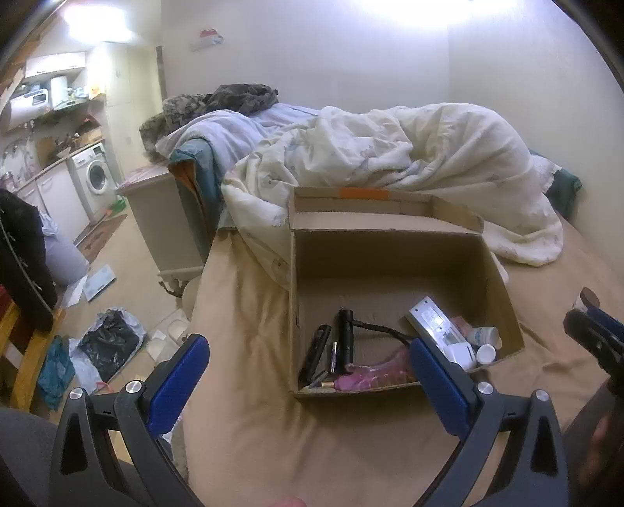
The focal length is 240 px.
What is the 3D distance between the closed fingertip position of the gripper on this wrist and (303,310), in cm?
21.1

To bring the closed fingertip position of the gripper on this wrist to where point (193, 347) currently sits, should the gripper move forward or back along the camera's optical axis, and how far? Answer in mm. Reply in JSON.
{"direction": "back", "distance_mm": 37}

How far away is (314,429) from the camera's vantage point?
0.229 metres

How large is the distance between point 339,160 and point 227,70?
1.460 m

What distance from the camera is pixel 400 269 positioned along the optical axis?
1.180 ft

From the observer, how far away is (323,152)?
46.1 cm

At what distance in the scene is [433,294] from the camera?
1.160 ft

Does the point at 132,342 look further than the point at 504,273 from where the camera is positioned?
Yes

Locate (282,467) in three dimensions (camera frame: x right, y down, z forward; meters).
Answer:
(-0.029, 0.220, 0.192)

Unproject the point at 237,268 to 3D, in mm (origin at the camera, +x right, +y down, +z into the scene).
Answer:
(-135, 7, 441)

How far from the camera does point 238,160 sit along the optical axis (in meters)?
0.562

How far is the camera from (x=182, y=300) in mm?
954

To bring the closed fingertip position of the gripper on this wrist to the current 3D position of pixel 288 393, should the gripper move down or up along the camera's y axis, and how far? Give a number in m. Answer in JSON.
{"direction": "down", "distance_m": 0.123}

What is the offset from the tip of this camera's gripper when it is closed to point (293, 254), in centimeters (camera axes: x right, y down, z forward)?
(-1.7, -4.7, 13.7)

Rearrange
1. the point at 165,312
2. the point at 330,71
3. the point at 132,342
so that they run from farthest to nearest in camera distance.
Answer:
the point at 330,71
the point at 165,312
the point at 132,342

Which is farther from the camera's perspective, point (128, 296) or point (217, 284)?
point (128, 296)

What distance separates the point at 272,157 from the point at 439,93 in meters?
1.828

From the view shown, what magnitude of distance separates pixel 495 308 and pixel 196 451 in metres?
0.432

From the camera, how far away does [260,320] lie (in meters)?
0.356

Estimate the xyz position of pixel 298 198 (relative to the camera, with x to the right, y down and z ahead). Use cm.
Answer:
(-2.1, -12.9, 44.9)

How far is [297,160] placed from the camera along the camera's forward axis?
485 millimetres

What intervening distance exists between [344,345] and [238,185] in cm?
38.1

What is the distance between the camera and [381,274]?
36.9 centimetres

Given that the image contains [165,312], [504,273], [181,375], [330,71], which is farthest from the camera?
[330,71]

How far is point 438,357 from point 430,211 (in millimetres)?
450

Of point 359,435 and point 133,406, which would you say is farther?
point 359,435

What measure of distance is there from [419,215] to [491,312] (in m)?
0.261
